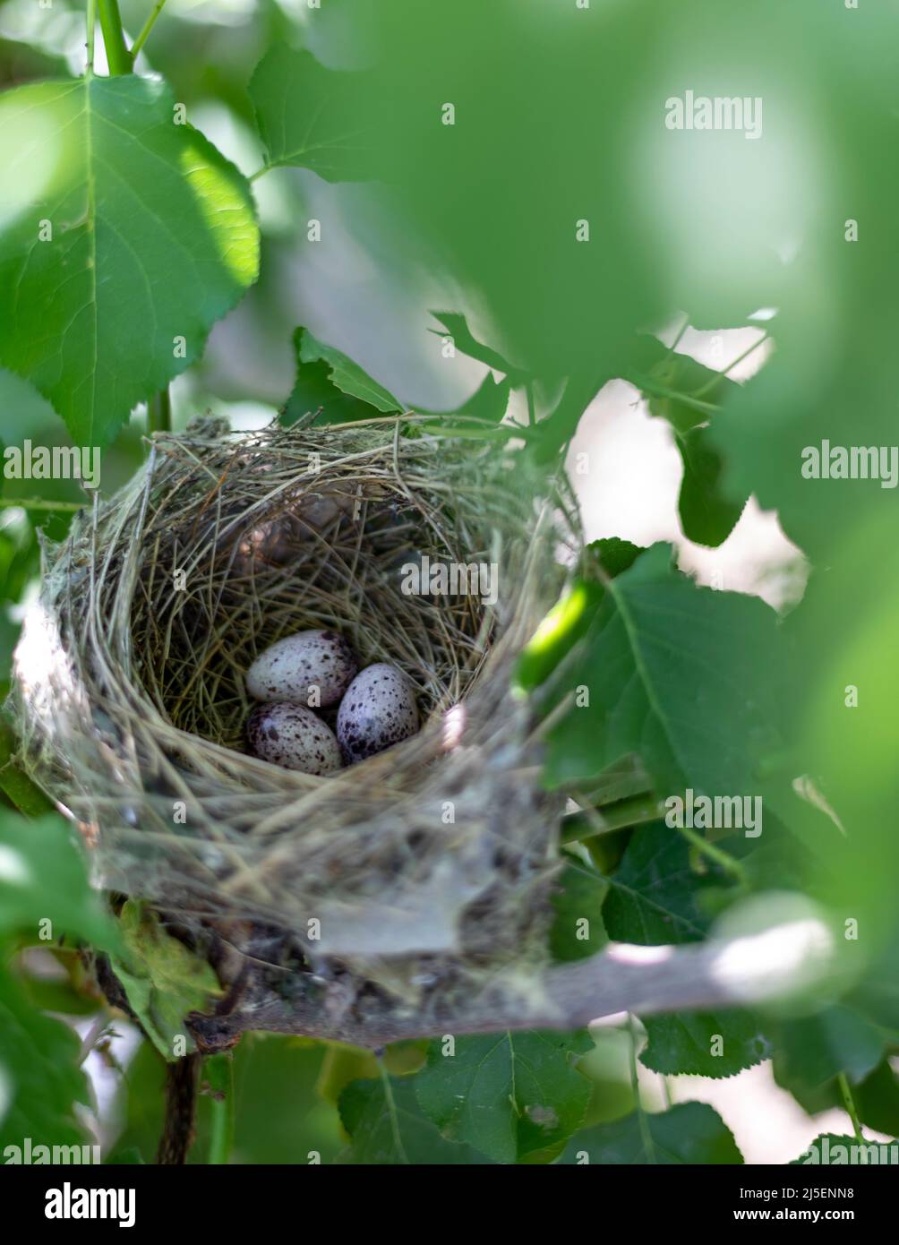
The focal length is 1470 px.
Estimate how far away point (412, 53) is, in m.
0.140
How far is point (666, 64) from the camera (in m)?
0.143
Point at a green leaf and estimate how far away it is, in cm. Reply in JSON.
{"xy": [672, 683], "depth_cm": 23.7}
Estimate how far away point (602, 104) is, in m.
0.142
